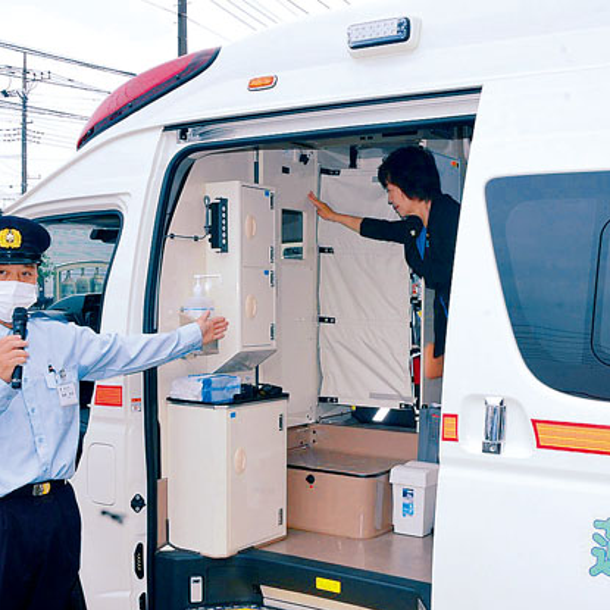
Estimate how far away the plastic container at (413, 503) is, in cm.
414.1
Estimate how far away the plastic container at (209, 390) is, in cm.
369.7
